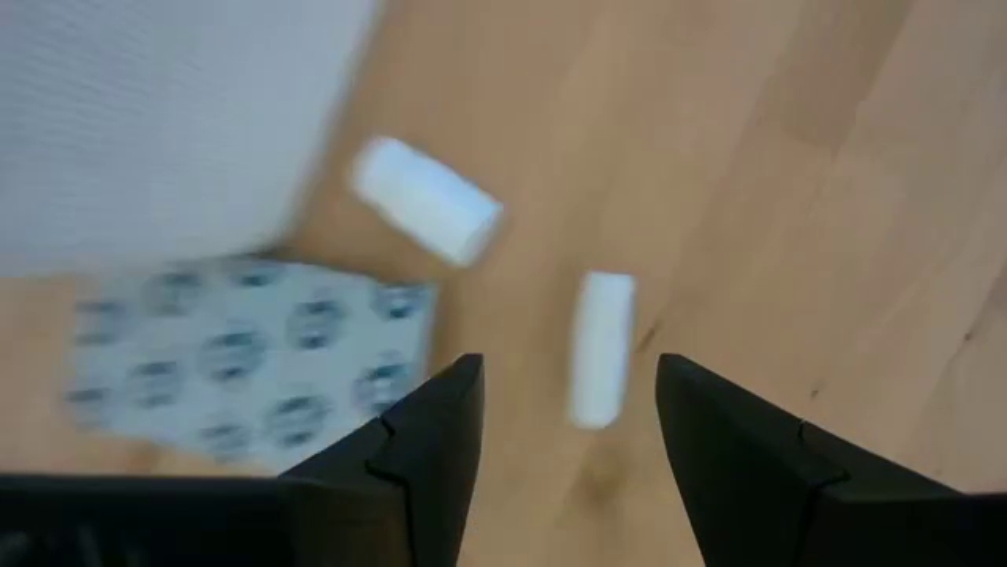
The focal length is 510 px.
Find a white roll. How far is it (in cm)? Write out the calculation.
Location: (603, 323)
Opposite edges: (598, 426), (606, 272)
Size in the image = √((606 - 598)² + (426 - 272)²) = 154 px
Actual size ≈ 7.7 cm
Depth = focal length × actual size / size in the image = 510 × 7.7 / 154 = 25.5 cm
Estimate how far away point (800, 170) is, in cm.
25.9
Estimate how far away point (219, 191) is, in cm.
22.1
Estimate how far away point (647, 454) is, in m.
0.273
